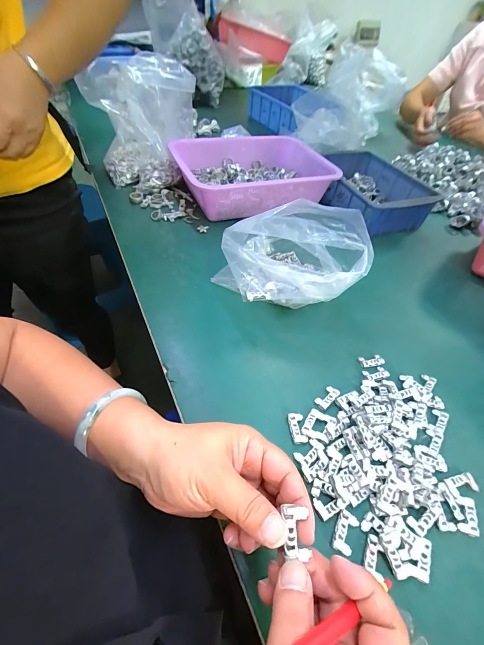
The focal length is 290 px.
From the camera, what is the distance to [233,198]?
51.9 cm

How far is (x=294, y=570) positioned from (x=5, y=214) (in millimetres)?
594

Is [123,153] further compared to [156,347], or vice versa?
[123,153]

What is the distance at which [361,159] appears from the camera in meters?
0.689

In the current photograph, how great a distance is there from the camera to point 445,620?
21.6 centimetres

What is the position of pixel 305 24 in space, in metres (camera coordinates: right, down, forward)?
(0.285, -1.345, 1.318)

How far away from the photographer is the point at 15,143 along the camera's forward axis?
380 mm

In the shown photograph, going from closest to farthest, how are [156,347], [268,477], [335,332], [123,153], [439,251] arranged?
[268,477] < [156,347] < [335,332] < [439,251] < [123,153]

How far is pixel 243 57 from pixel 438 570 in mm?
1543

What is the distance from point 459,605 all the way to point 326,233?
14.65 inches

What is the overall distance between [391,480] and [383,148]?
45.03 inches

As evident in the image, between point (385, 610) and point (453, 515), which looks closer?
point (385, 610)

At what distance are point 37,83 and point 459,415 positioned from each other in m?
0.646

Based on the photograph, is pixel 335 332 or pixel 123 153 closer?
pixel 335 332

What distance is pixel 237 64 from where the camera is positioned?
1.161 m

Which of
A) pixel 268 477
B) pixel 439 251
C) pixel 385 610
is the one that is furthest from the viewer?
pixel 439 251

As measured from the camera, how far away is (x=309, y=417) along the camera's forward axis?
0.310 metres

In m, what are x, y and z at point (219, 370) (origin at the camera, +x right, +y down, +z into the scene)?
(-0.027, 0.058, 0.347)

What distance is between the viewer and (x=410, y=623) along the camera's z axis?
0.216 meters

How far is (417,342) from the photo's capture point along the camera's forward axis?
0.400 meters

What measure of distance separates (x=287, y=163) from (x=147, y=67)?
32.8cm

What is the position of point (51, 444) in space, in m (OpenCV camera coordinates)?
(-0.115, 0.074, 0.177)

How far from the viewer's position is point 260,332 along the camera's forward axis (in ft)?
1.286
